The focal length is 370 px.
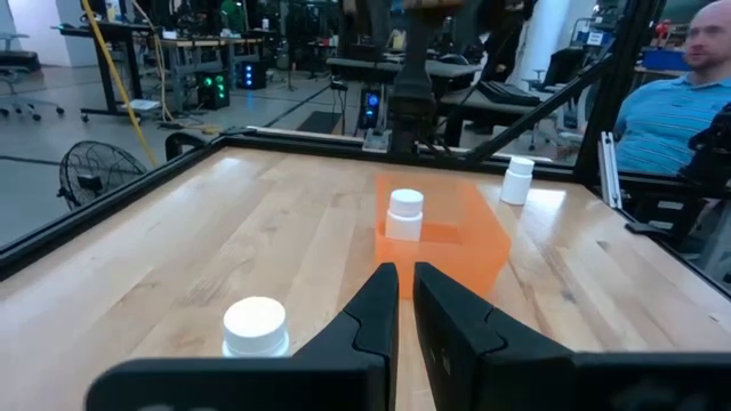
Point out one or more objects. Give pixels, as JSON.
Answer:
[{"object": "person", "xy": [685, 91]}]

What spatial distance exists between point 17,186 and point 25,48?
3125 millimetres

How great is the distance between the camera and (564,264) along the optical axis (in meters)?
0.441

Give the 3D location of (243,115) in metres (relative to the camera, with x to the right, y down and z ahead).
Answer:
(-1.323, -0.995, 3.915)

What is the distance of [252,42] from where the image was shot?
4684 mm

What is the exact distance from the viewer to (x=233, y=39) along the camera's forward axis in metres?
4.344

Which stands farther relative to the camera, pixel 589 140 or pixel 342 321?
pixel 589 140

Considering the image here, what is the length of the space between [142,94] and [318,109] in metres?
2.005

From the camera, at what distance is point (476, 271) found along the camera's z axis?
1.097 feet

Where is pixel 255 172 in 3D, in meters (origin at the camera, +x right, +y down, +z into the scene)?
(-0.193, -0.063, 0.631)

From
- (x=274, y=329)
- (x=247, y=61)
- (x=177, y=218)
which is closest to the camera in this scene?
(x=274, y=329)

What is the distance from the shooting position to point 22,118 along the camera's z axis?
3.661 meters

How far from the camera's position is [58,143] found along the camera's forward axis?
309.1 centimetres

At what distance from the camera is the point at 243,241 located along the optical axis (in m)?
0.430

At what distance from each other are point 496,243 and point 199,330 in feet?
0.898

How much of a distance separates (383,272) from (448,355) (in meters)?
0.030

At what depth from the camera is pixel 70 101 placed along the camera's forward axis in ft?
14.228

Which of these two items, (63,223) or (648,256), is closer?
(63,223)
